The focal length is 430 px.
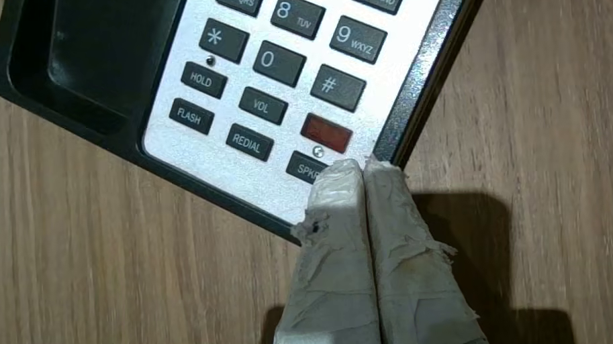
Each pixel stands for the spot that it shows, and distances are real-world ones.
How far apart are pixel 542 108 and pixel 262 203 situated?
4.10 inches

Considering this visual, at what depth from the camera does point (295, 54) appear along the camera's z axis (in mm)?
137

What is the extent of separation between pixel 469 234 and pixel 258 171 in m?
0.080

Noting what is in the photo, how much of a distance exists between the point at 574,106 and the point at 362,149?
7.9 cm

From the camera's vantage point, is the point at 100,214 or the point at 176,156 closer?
the point at 176,156

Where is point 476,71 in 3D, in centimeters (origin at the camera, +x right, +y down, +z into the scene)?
(6.2, -3.7, 15.7)

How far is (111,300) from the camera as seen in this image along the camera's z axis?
7.23 inches

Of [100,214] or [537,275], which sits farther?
[100,214]

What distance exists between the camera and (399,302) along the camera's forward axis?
7.8cm

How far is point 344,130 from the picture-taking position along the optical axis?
0.442ft

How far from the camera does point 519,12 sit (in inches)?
6.03

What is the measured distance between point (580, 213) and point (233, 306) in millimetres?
133

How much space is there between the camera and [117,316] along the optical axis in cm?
18.3

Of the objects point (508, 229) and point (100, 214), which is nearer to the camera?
point (508, 229)

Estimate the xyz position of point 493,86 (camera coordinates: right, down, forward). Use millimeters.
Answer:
(68, -31, 156)

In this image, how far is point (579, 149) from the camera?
0.483 feet

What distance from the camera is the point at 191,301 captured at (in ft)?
0.573

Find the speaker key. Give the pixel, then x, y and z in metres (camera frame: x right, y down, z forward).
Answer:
[303,167], at (-0.001, -0.001, 0.138)
